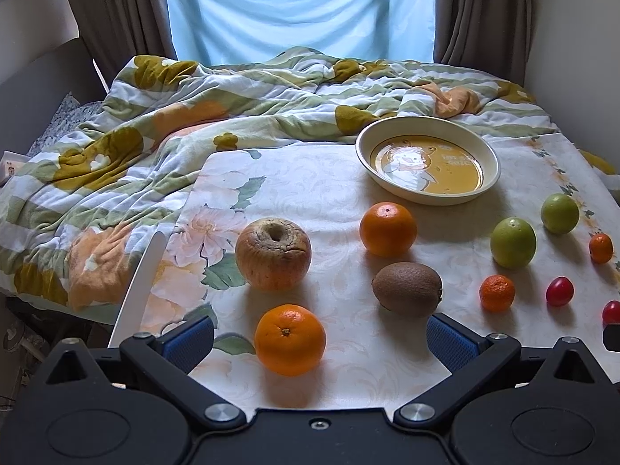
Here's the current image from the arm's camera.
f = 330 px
<question>If the image were flipped horizontally, which would be further left, the kiwi or the wrinkled apple?</question>
<answer>the kiwi</answer>
<question>Tapping the kiwi on its left side as the camera sees it: will that move the kiwi away from the wrinkled apple?</question>
<answer>yes</answer>
